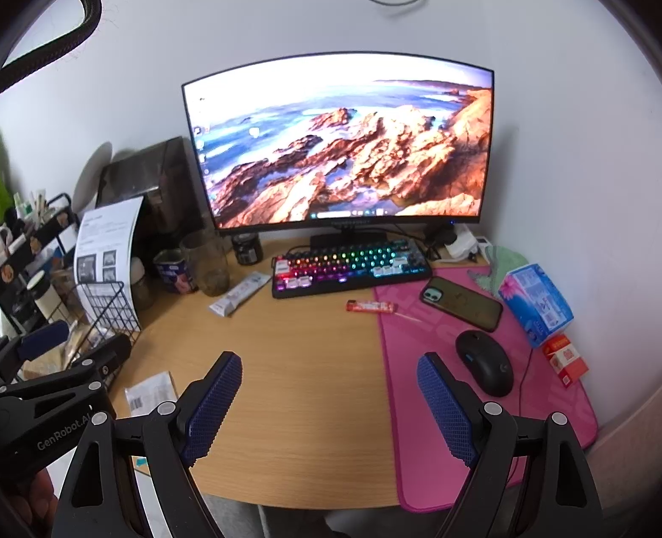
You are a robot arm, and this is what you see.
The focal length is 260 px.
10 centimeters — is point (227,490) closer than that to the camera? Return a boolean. false
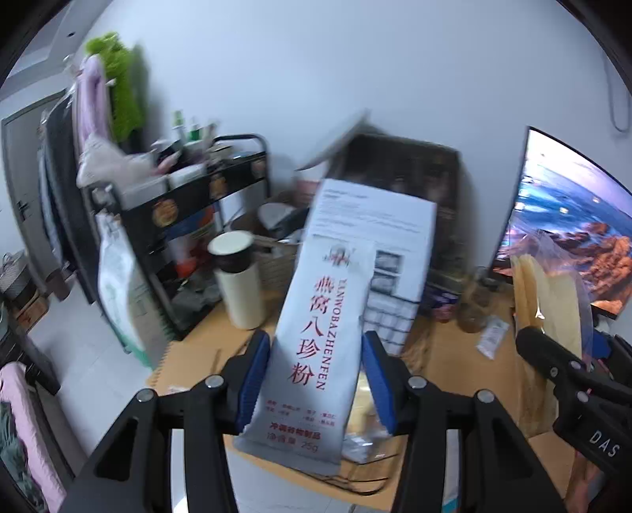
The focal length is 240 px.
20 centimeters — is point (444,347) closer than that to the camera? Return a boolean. false
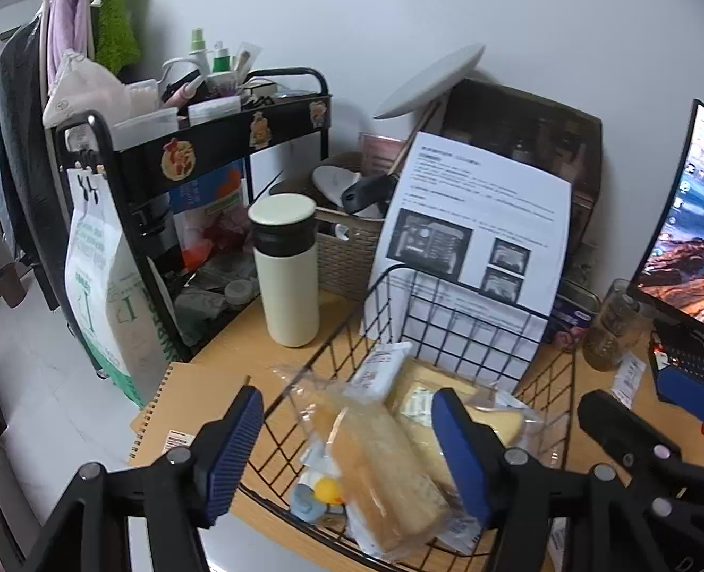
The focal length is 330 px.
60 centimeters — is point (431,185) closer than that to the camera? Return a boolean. true
